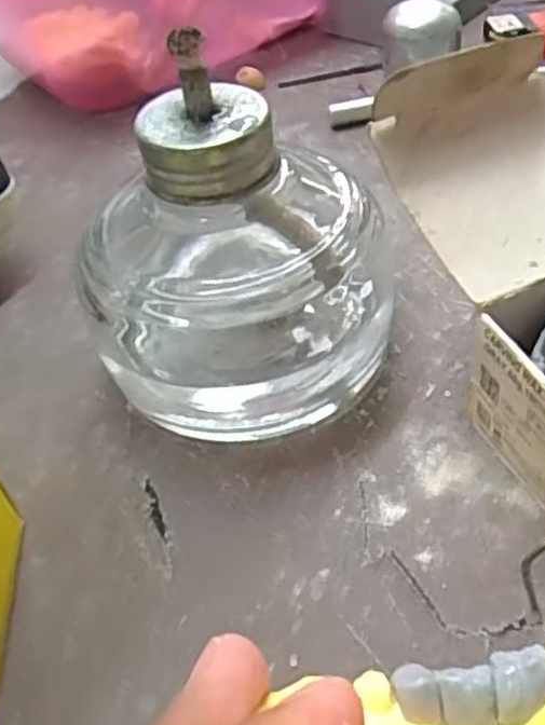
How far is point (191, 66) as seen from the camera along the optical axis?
0.512ft

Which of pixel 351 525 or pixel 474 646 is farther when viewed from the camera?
pixel 351 525

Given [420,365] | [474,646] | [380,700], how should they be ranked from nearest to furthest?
1. [380,700]
2. [474,646]
3. [420,365]

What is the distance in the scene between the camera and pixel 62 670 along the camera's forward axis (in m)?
0.157

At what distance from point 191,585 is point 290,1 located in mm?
289

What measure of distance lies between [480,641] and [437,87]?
120 mm

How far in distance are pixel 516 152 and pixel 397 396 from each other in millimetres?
66

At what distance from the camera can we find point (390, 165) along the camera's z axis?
17.4cm

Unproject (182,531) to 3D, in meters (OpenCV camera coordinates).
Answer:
(-0.019, 0.037, 0.174)

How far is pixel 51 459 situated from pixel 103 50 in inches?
6.75

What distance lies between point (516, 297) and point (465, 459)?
1.58 inches

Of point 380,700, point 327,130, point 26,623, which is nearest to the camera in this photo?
point 380,700

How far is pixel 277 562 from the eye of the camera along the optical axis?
0.543ft

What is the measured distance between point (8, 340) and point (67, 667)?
0.344 feet

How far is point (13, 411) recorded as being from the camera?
0.209 m

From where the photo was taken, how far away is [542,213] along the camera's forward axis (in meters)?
0.171

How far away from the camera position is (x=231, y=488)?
7.09 inches

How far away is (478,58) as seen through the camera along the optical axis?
6.77 inches

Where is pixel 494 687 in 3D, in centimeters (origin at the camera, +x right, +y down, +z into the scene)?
(3.5, 5.1, 12.0)

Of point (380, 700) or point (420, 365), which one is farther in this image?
point (420, 365)

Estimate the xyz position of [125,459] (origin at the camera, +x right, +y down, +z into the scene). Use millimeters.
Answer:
(-35, 23, 192)

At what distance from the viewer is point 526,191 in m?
0.175

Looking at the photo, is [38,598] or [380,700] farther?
[38,598]
